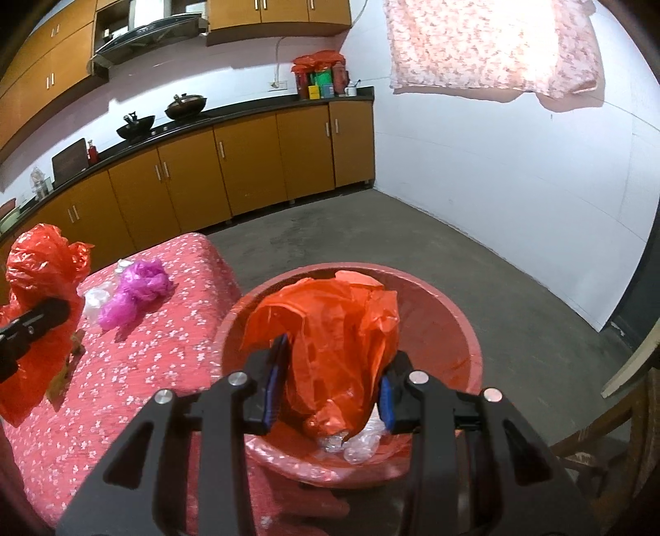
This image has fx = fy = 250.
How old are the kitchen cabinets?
The photo can't tell us that.
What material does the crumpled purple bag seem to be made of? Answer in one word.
Plastic
Estimate the distance between the camera and the crumpled orange plastic bag @ column 330, row 330. Tell me briefly.
Around 9.8 cm.
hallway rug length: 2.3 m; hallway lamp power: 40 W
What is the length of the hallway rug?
The hallway rug is 2.3 m long.
How far away from the viewer does the round red plastic basin @ column 466, row 330 sit? Tell me briefly.
Somewhere near 24.1 cm.
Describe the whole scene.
A black gripper reaches over a round reddish tub holding a crumpled orange plastic bag, beside a table with a patterned red cloth and more plastic bags. Behind it is a kitchen with brown cabinets, a dark countertop with pans on it, and a grey floor. A patterned pink cloth hangs on the white wall at the right.
